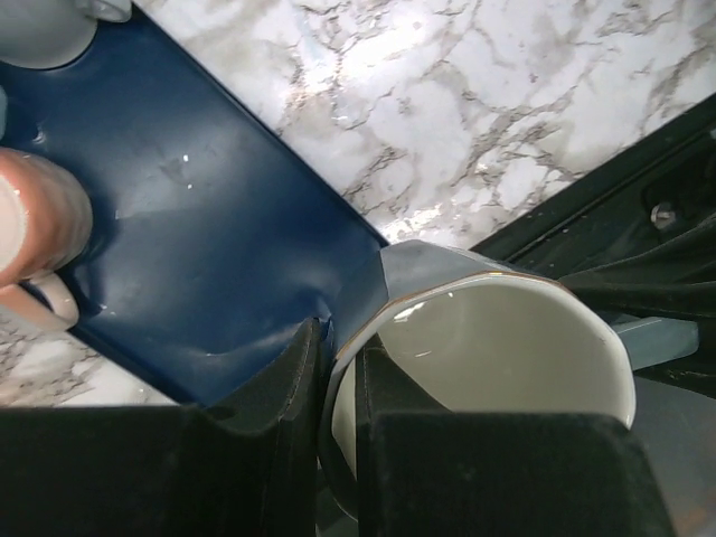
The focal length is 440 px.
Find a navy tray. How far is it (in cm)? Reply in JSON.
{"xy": [222, 245], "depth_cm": 35.2}
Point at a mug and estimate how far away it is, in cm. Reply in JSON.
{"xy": [46, 209], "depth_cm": 24.9}
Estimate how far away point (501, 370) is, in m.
0.17
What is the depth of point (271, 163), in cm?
35.1
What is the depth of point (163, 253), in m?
0.34
